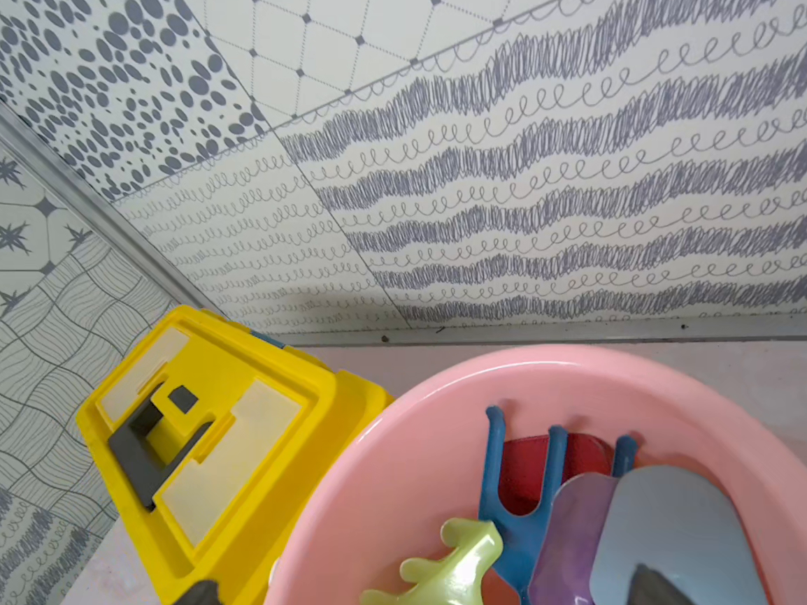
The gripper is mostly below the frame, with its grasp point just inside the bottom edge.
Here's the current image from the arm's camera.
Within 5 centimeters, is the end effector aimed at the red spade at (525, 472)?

no

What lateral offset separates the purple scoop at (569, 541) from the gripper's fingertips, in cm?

right by 6.5

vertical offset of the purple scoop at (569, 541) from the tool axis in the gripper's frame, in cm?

down by 8.3

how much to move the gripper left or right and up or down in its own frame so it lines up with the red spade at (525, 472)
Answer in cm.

right by 5.4, down by 8.5

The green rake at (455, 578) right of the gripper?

yes

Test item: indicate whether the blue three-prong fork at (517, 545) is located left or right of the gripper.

right

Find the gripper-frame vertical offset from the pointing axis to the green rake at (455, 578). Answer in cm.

down by 12.0

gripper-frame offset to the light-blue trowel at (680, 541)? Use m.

right by 0.101, down by 0.063, forward by 0.070

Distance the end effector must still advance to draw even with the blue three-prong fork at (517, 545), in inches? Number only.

4.3

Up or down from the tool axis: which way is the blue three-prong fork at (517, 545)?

down

